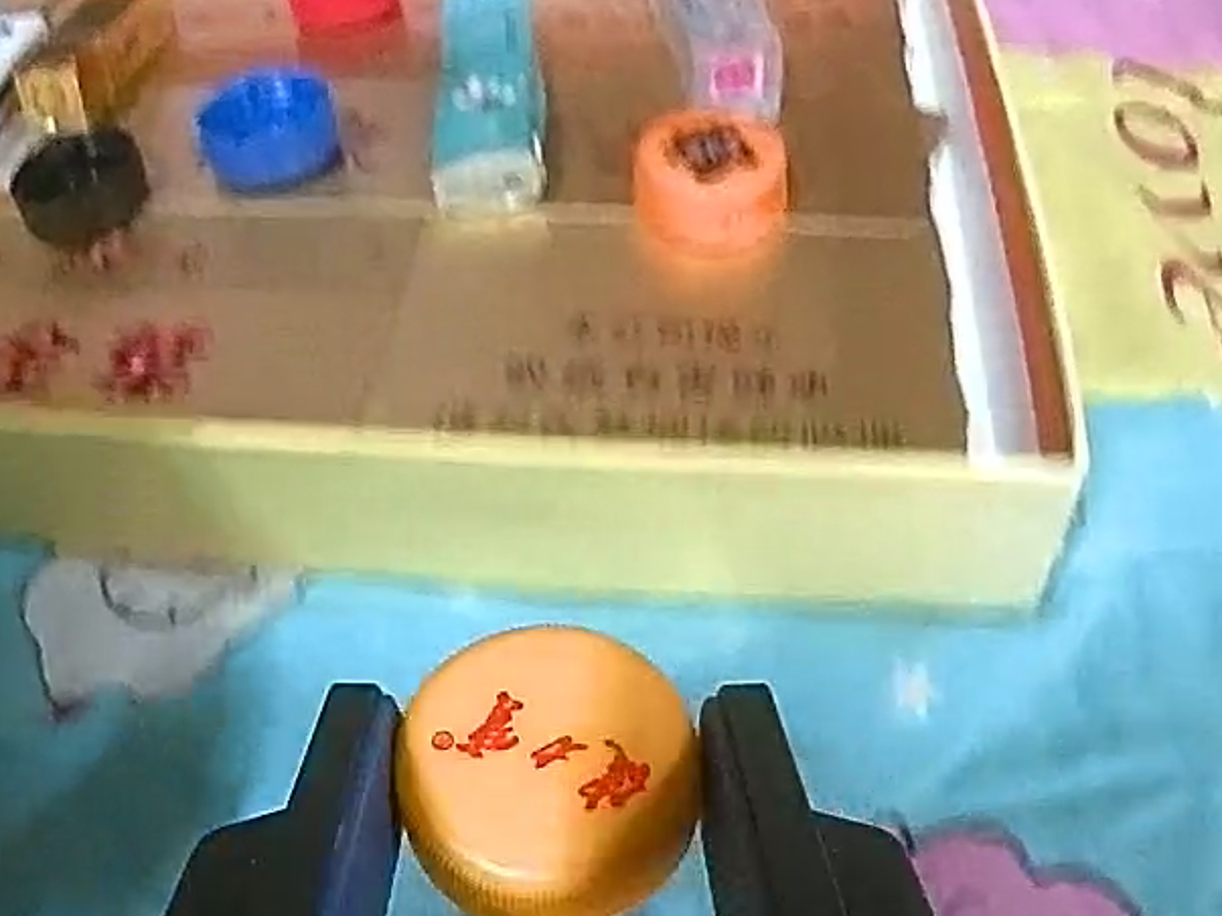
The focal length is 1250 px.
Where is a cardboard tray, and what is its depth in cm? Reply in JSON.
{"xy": [947, 523], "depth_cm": 16.1}
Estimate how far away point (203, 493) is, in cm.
17.8
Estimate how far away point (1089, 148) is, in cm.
26.0
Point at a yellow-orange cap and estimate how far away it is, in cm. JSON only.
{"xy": [542, 769], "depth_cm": 11.2}
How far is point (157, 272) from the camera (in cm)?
24.6
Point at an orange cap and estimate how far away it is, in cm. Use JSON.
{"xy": [700, 175], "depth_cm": 23.3}
